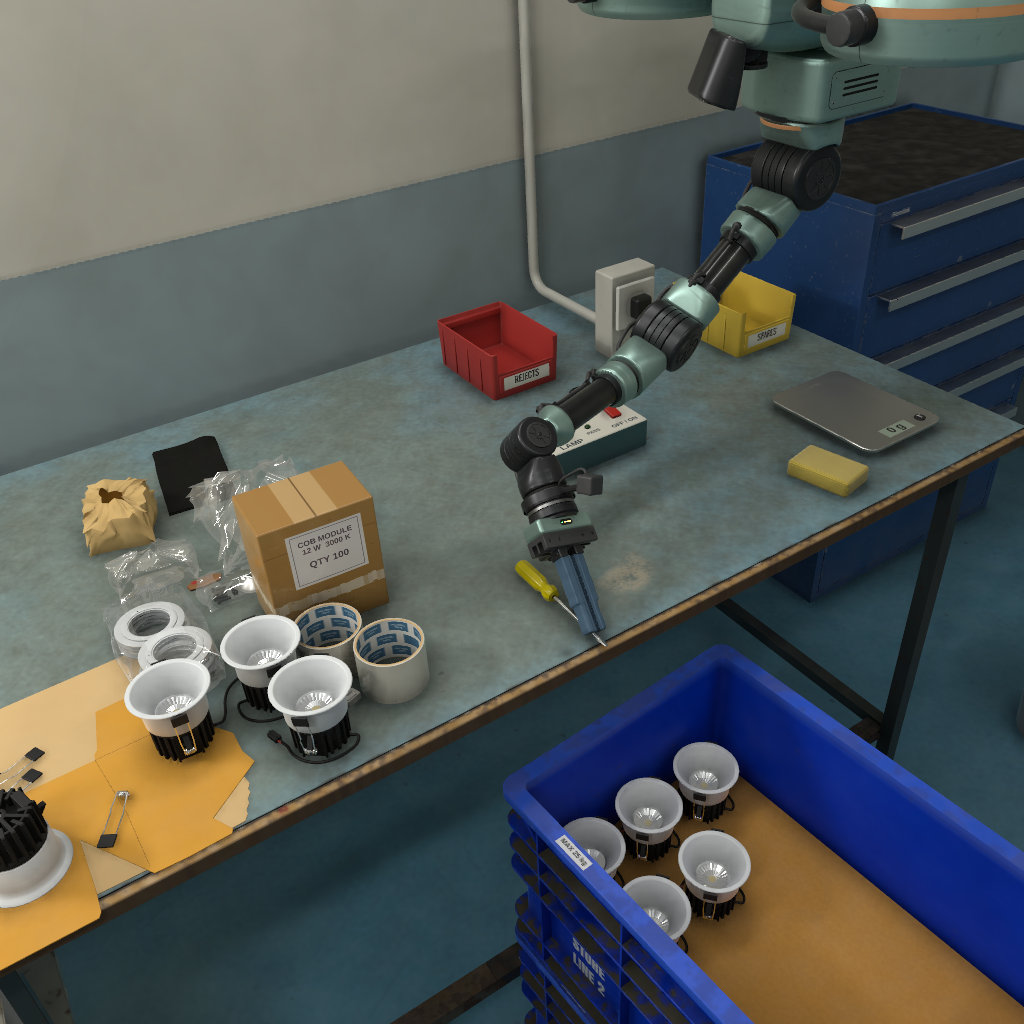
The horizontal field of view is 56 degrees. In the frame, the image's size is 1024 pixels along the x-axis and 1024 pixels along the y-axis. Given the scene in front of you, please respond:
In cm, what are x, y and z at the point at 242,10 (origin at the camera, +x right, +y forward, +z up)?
(-41.6, 150.0, 77.4)

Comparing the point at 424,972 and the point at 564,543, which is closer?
the point at 564,543

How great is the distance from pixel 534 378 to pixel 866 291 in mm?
711

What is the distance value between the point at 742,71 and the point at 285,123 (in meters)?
0.778

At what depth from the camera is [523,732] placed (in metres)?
2.074

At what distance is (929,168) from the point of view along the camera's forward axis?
6.576 feet

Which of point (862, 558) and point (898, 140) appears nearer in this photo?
point (898, 140)

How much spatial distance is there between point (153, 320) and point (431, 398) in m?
0.486

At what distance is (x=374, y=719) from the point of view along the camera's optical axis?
110.5 centimetres

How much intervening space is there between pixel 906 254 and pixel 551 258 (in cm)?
70.9

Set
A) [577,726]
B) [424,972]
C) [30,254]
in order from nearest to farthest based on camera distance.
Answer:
[30,254]
[424,972]
[577,726]

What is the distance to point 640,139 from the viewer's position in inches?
79.83

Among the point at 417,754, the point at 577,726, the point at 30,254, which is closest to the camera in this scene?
the point at 417,754

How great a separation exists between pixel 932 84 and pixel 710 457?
5.090ft

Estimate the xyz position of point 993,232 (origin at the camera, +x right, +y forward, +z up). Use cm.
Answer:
(101.8, 205.4, 59.1)

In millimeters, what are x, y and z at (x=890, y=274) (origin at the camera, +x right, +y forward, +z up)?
(750, 1924, 470)

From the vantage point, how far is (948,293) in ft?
6.783

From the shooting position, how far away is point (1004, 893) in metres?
1.100

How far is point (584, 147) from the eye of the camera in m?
1.960

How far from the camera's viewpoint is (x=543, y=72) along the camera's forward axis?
6.018ft

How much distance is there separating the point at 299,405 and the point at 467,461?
0.371m

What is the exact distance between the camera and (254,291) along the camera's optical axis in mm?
1719

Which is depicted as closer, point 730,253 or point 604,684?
point 730,253
